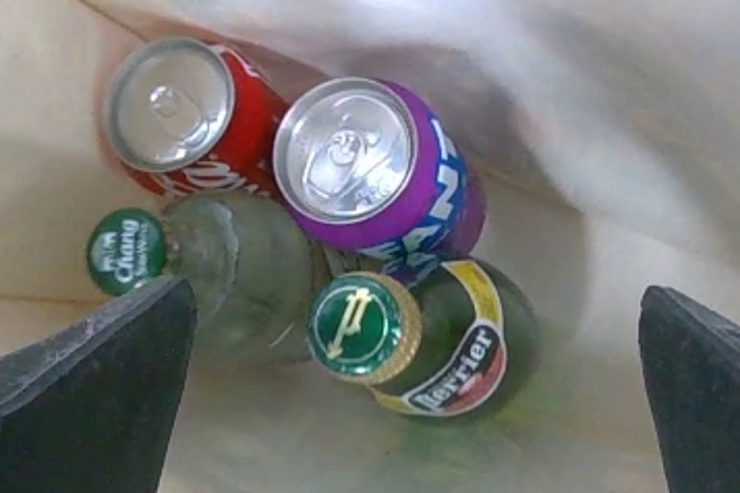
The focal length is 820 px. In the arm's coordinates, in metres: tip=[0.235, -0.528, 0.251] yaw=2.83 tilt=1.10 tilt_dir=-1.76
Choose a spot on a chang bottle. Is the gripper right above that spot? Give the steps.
Chang bottle: at (177, 259)
Spot straight below the gripper: (528, 341)
Error right in the image ≈ -0.097 m
Error up in the image ≈ 0.020 m
Image right, in the arm's axes = (cos(yaw), sin(yaw)) = (cos(2.83), sin(2.83)) = (-0.952, 0.307)
Image up, in the arm's axes = (-sin(yaw), cos(yaw)) = (-0.307, -0.952)
Move = error right * image right + error up * image up = -0.097 * (-0.952, 0.307) + 0.020 * (-0.307, -0.952) = (0.086, -0.049) m
Goal = tip + move = (0.235, -0.528) + (0.086, -0.049) = (0.321, -0.577) m
Distance to move = sqrt(0.086^2 + (-0.049)^2) = 0.099 m
Lined up (within 0.02 m)? 0.099 >= 0.02, so no
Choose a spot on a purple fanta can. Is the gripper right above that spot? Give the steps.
Purple fanta can: at (365, 162)
Spot straight below the gripper: (528, 341)
Error right in the image ≈ -0.052 m
Error up in the image ≈ 0.061 m
Image right, in the arm's axes = (cos(yaw), sin(yaw)) = (cos(2.83), sin(2.83)) = (-0.952, 0.307)
Image up, in the arm's axes = (-sin(yaw), cos(yaw)) = (-0.307, -0.952)
Move = error right * image right + error up * image up = -0.052 * (-0.952, 0.307) + 0.061 * (-0.307, -0.952) = (0.031, -0.074) m
Goal = tip + move = (0.235, -0.528) + (0.031, -0.074) = (0.266, -0.602) m
Distance to move = sqrt(0.031^2 + (-0.074)^2) = 0.080 m
Lined up (within 0.02 m)? 0.080 >= 0.02, so no
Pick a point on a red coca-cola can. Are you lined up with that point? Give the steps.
Red coca-cola can: at (187, 112)
Spot straight below the gripper: (528, 341)
Error right in the image ≈ -0.125 m
Error up in the image ≈ 0.086 m
Image right, in the arm's axes = (cos(yaw), sin(yaw)) = (cos(2.83), sin(2.83)) = (-0.952, 0.307)
Image up, in the arm's axes = (-sin(yaw), cos(yaw)) = (-0.307, -0.952)
Move = error right * image right + error up * image up = -0.125 * (-0.952, 0.307) + 0.086 * (-0.307, -0.952) = (0.093, -0.120) m
Goal = tip + move = (0.235, -0.528) + (0.093, -0.120) = (0.328, -0.648) m
Distance to move = sqrt(0.093^2 + (-0.120)^2) = 0.152 m
Lined up (within 0.02 m)? 0.152 >= 0.02, so no
